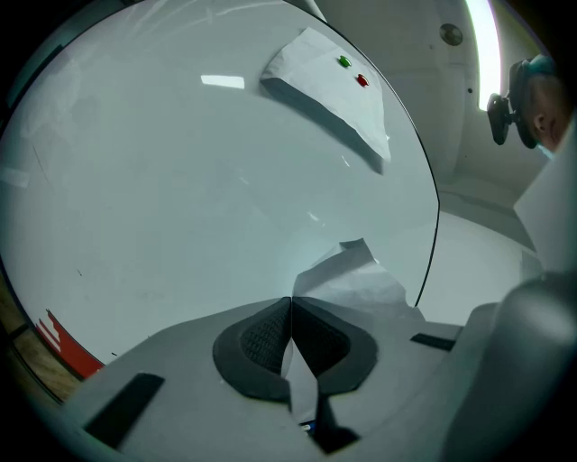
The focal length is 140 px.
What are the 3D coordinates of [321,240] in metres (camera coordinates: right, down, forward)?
(0.030, 0.010, 0.127)

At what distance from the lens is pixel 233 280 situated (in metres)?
0.094

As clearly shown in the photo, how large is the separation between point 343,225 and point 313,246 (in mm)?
45

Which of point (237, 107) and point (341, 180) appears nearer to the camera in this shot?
point (237, 107)

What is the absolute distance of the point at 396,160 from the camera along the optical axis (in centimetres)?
20.1

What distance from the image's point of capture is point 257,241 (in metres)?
0.102

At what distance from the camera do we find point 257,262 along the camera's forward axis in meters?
0.102

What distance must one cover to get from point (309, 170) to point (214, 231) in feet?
0.316

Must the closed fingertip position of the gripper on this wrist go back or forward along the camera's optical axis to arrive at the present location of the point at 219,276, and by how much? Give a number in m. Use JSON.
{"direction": "back", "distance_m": 0.020}

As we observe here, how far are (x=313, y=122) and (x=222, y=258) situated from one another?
157 mm

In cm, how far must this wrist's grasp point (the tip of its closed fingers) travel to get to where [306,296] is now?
2.3

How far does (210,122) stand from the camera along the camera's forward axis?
81 mm

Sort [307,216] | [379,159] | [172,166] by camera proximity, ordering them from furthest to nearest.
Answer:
[379,159]
[307,216]
[172,166]

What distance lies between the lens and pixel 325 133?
127mm

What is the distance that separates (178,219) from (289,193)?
8.7 cm

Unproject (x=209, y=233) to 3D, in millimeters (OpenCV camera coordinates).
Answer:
(-56, 2, 87)

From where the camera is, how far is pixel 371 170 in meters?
0.163

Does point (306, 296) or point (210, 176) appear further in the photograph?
point (306, 296)

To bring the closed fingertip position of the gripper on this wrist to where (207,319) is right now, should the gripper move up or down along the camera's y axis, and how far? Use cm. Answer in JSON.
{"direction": "down", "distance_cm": 2.1}

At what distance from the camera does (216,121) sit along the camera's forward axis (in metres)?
0.083

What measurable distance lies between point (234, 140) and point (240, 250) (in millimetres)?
86

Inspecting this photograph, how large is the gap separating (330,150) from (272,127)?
6.5 cm

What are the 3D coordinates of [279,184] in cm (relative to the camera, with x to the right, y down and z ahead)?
(-0.9, -3.7, 10.8)

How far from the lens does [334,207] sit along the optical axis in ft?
0.439

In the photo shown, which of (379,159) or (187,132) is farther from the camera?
(379,159)

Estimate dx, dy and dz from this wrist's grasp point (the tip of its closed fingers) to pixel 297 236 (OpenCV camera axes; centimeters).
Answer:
(-0.2, -4.8, 0.6)

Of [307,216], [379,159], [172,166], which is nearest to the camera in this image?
[172,166]
